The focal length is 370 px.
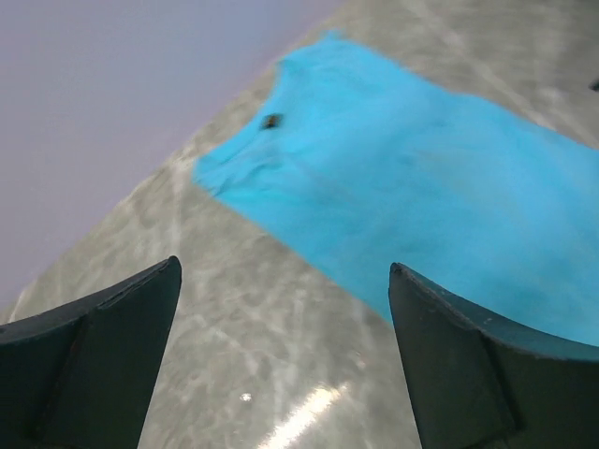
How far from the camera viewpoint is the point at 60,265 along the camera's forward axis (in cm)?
43.0

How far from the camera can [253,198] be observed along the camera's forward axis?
0.392 meters

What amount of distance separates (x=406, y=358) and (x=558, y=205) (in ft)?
0.912

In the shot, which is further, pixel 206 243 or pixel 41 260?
pixel 41 260

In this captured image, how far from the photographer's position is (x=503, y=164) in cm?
34.2

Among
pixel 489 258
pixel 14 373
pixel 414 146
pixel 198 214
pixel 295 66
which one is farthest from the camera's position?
pixel 295 66

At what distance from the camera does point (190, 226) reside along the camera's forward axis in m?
0.403

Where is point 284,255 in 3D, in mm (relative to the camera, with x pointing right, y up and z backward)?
(-14, -29, -364)

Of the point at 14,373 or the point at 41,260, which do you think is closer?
the point at 14,373

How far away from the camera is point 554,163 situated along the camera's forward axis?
0.330 metres

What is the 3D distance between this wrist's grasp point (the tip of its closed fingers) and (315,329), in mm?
199

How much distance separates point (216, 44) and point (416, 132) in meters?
0.233

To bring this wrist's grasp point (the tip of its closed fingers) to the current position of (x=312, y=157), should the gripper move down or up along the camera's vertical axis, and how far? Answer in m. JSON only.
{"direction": "up", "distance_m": 0.092}

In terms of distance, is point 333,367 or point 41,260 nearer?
point 333,367

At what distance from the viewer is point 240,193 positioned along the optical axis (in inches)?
15.66

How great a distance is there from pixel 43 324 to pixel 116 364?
24 millimetres

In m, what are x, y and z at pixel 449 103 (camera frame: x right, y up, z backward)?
(0.157, 0.128, -0.377)

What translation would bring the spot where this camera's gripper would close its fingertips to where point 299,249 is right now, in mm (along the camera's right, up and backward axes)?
(8, -4, -212)

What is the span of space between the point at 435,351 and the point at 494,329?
0.021 m

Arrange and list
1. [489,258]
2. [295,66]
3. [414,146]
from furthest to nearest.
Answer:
[295,66] → [414,146] → [489,258]

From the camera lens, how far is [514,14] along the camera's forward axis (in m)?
0.395

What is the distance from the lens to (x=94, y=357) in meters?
0.088

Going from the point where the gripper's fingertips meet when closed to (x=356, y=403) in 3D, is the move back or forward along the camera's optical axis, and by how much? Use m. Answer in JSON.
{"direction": "forward", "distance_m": 0.154}

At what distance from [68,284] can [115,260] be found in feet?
0.210

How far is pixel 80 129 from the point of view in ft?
1.168

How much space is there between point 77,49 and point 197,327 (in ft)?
0.891

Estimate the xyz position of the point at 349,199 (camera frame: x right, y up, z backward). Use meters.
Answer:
(0.051, 0.027, -0.365)
